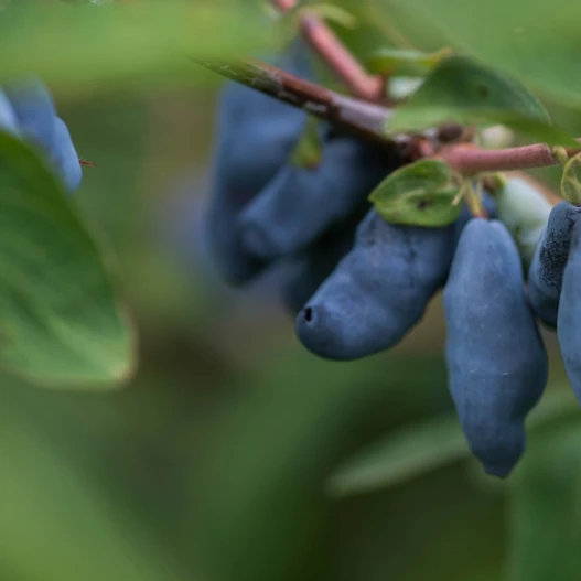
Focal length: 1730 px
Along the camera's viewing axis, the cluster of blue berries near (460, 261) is 127 mm out.
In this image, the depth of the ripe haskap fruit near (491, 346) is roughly 124 mm.
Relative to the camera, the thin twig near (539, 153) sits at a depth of 122 mm.
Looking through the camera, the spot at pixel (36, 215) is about 116 mm away.
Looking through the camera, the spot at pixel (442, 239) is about 132 mm away.
